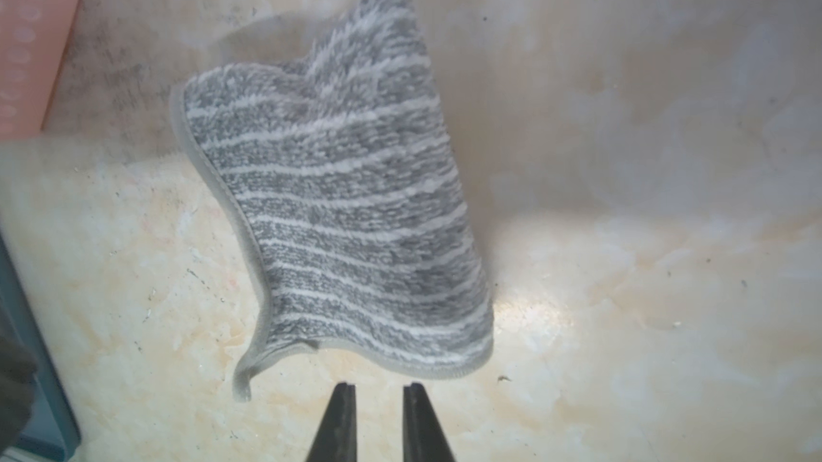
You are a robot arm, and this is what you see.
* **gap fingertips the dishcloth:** 75 mm
